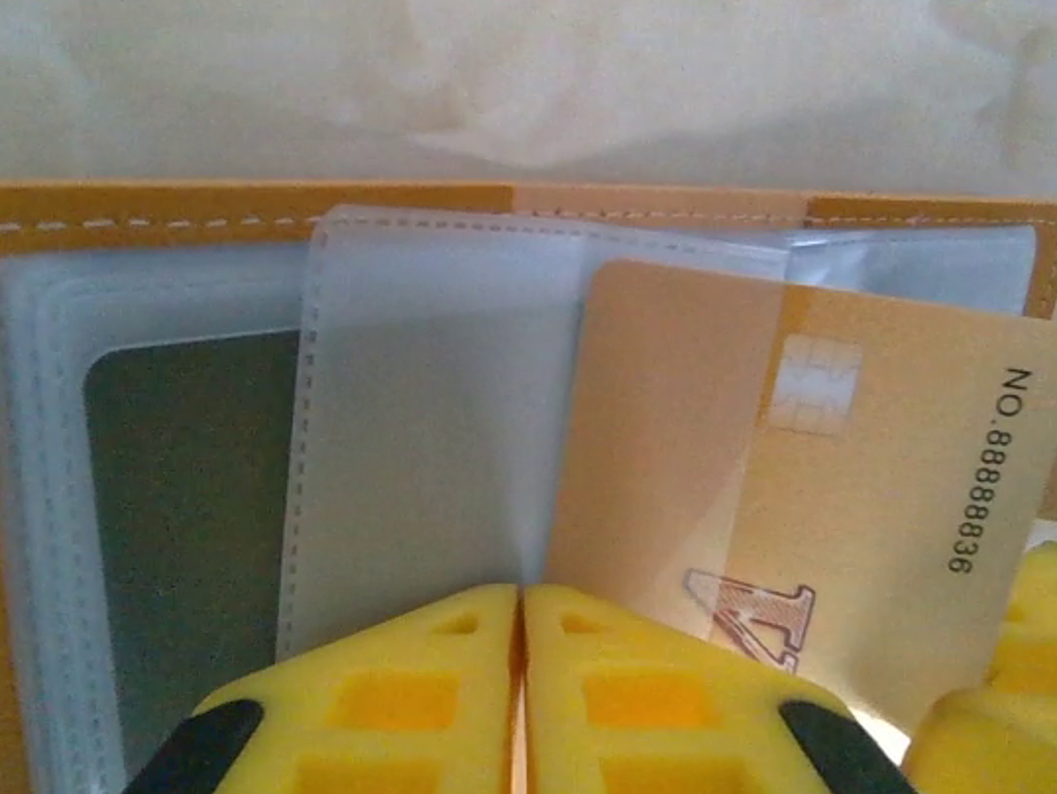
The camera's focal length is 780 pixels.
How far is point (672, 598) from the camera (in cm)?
9.4
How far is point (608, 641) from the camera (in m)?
0.074
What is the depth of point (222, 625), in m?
0.077
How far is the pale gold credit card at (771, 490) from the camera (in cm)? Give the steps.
Physical size: about 5.2 cm
Endpoints: (566, 456), (1027, 533)
Apparent size = sqrt((1027 - 566)^2 + (533 - 456)^2) = 467 px
Depth = focal length * physical size / apparent size = 780 * 5.2 / 467 = 8.7 cm
